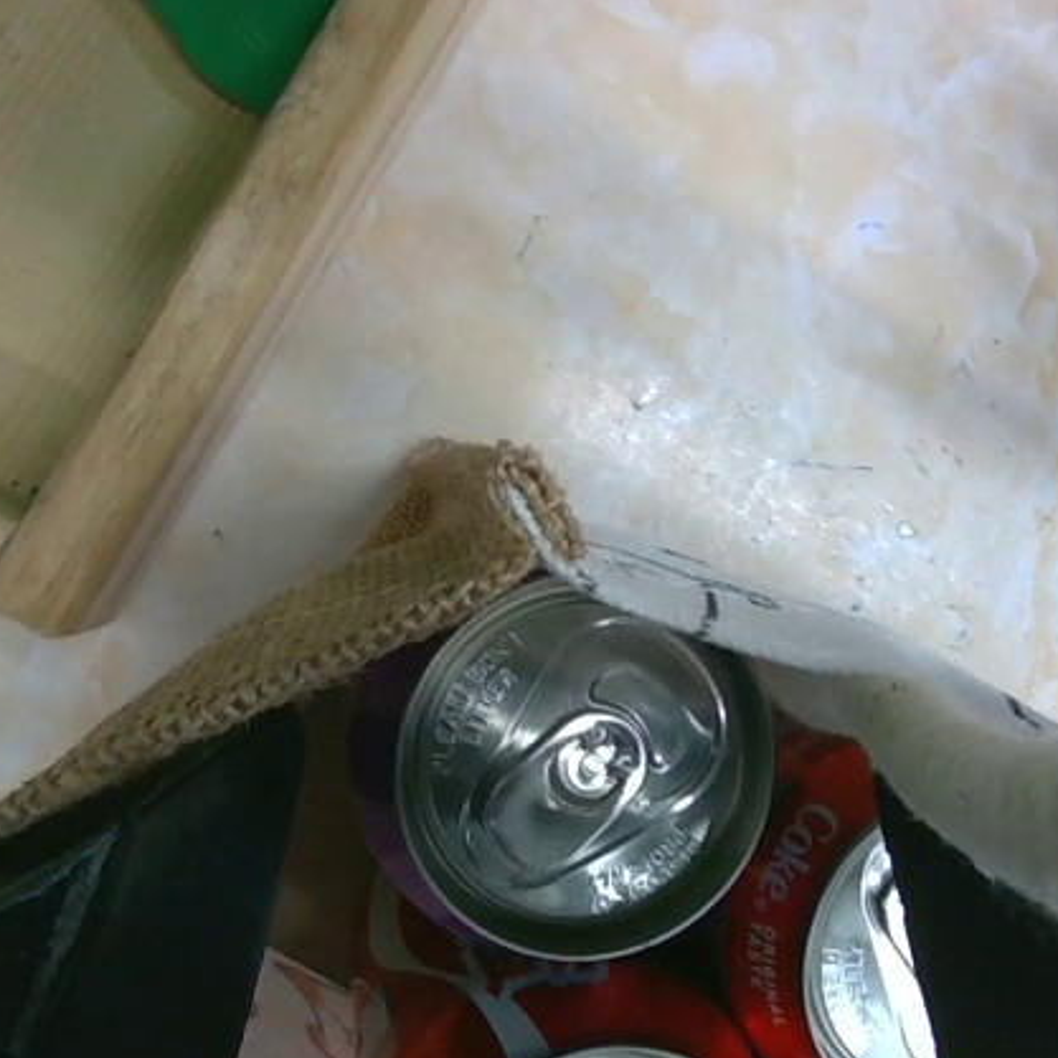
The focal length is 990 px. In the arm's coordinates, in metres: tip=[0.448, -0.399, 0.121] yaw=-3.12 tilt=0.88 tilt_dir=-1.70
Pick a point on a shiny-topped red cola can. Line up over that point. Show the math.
Shiny-topped red cola can: at (463, 1018)
Going straight down, the gripper lands at: (587, 730)
Gap right in the picture ≈ -0.018 m
Gap up in the picture ≈ -0.043 m
Picture right, in the arm's axes = (cos(yaw), sin(yaw)) = (cos(-3.12), sin(-3.12)) = (-1.000, -0.022)
Picture up, in the arm's axes = (-sin(yaw), cos(yaw)) = (0.022, -1.000)
Move = gap right × picture right + gap up × picture up = -0.018 × (-1.000, -0.022) + (-0.043) × (0.022, -1.000) = (0.017, 0.043) m
Target = tip + move = (0.448, -0.399) + (0.017, 0.043) = (0.465, -0.356) m
Distance to move = √(0.017² + 0.043²) = 0.046 m
Lined up before the move (within 0.02 m)? 0.046 ≥ 0.02, so no
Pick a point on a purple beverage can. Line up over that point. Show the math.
Purple beverage can: at (559, 759)
Going straight down, the gripper lands at: (587, 730)
Gap right in the picture ≈ -0.006 m
Gap up in the picture ≈ -0.003 m
Picture right, in the arm's axes = (cos(yaw), sin(yaw)) = (cos(-3.12), sin(-3.12)) = (-1.000, -0.022)
Picture up, in the arm's axes = (-sin(yaw), cos(yaw)) = (0.022, -1.000)
Move = gap right × picture right + gap up × picture up = -0.006 × (-1.000, -0.022) + (-0.003) × (0.022, -1.000) = (0.006, 0.003) m
Target = tip + move = (0.448, -0.399) + (0.006, 0.003) = (0.454, -0.396) m
Distance to move = √(0.006² + 0.003²) = 0.007 m
Lined up before the move (within 0.02 m)? 0.007 < 0.02, so yes
